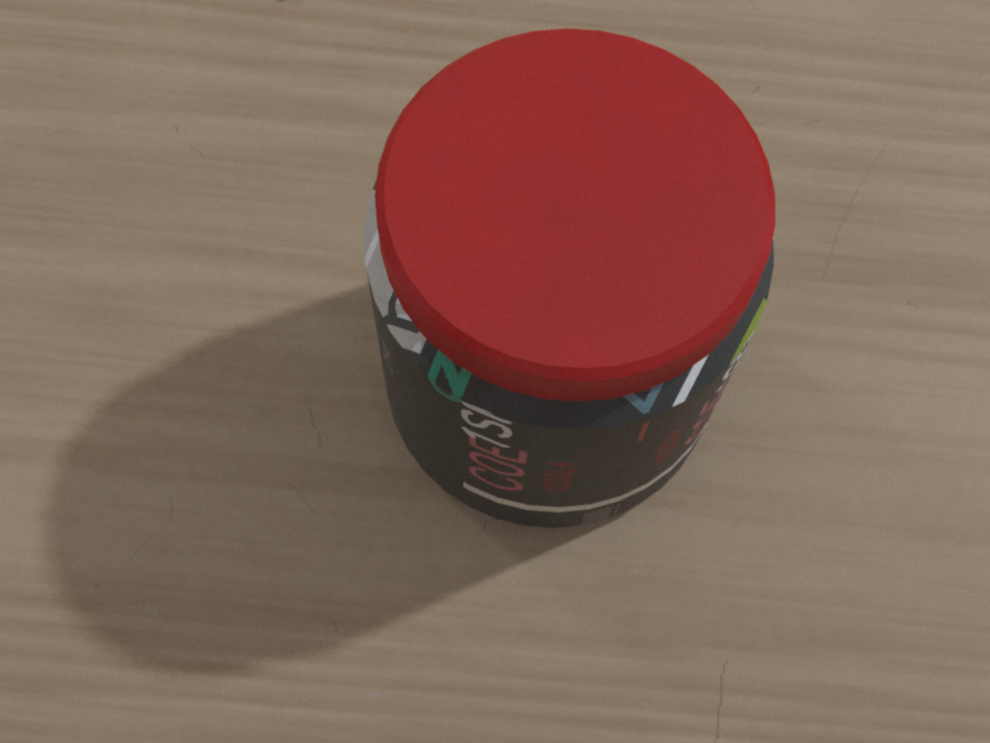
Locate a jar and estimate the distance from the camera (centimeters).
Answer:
[565, 270], 25.6 centimeters

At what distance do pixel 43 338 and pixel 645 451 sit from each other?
0.18 metres

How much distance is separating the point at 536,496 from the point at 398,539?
0.160ft

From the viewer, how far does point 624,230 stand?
0.26 metres

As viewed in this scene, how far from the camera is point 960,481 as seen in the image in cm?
35.0

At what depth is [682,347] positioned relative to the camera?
0.25m

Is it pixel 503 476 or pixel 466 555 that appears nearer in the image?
pixel 503 476

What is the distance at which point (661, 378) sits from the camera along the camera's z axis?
0.846ft

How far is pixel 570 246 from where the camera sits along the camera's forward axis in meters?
0.26

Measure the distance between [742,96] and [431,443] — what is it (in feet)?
0.53

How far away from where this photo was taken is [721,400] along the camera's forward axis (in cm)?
35.8

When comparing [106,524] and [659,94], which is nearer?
[659,94]

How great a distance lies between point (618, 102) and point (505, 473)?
0.09 meters

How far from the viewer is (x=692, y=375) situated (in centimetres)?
26.6

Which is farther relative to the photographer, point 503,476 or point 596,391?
point 503,476

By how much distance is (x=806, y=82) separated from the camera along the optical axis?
39.8 cm

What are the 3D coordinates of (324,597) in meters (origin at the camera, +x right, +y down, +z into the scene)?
(-0.045, 0.059, 0.335)

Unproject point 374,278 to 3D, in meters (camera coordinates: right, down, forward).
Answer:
(-0.026, -0.020, 0.275)
